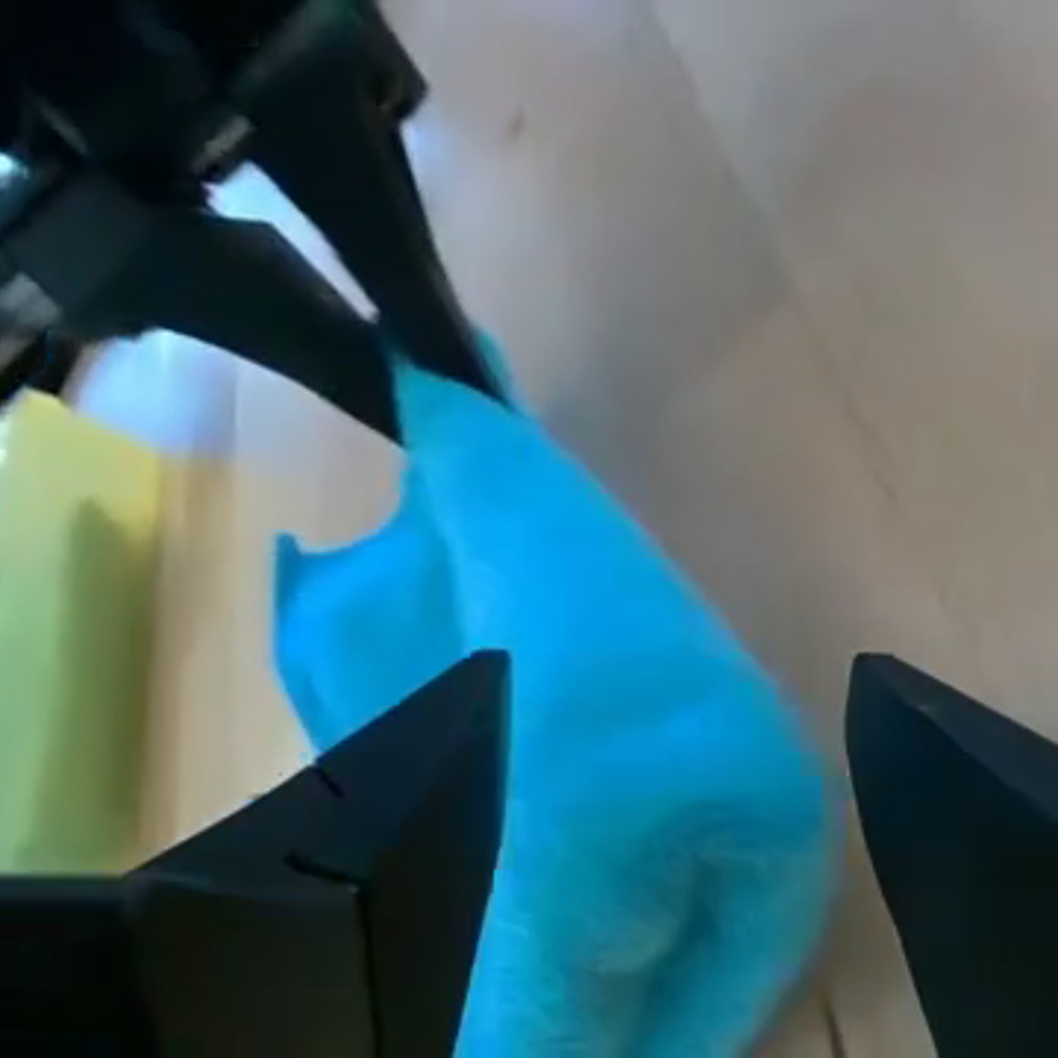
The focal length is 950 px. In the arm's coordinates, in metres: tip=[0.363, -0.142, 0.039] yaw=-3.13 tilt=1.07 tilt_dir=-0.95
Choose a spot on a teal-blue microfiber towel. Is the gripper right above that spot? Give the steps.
Teal-blue microfiber towel: pixel (668, 862)
Spot straight below the gripper: (892, 765)
Error right in the image ≈ -0.019 m
Error up in the image ≈ -0.014 m
Image right, in the arm's axes = (cos(yaw), sin(yaw)) = (cos(-3.13), sin(-3.13)) = (-1.000, -0.012)
Image up, in the arm's axes = (-sin(yaw), cos(yaw)) = (0.012, -1.000)
Move = error right × image right + error up × image up = -0.019 × (-1.000, -0.012) + (-0.014) × (0.012, -1.000) = (0.019, 0.014) m
Target = tip + move = (0.363, -0.142) + (0.019, 0.014) = (0.382, -0.128) m
Length of the move = √(0.019² + 0.014²) = 0.024 m
Lined up (within 0.02 m)? 0.024 ≥ 0.02, so no
